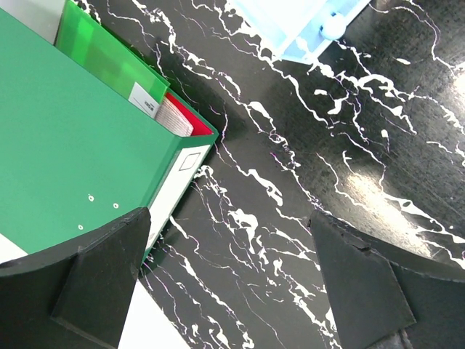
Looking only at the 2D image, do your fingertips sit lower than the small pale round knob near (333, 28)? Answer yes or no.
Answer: yes
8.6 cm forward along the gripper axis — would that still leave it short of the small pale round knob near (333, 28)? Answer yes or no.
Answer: yes
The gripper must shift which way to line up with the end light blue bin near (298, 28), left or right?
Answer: right
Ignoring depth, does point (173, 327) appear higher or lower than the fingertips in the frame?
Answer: lower
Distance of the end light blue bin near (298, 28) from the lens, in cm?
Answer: 19.0
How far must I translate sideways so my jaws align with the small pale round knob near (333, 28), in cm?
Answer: 7.5 to the right
